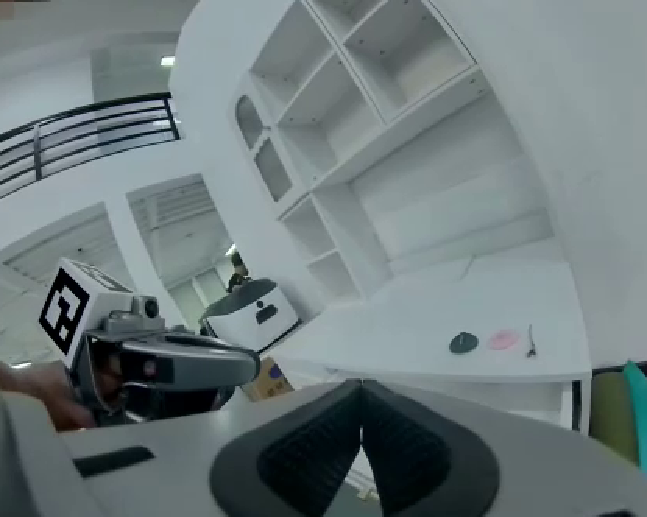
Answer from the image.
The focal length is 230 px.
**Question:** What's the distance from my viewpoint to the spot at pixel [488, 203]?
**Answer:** Somewhere near 67.0cm.

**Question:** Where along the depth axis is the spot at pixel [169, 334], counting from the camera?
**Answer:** Looks like 21.0cm.

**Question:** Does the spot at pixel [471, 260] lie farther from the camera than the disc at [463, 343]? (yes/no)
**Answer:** Yes

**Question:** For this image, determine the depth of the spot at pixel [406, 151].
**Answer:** 82.3cm or so.

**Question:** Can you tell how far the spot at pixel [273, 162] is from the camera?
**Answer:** I'd say 101.2cm.

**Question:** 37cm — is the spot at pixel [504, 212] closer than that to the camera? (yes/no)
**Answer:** No

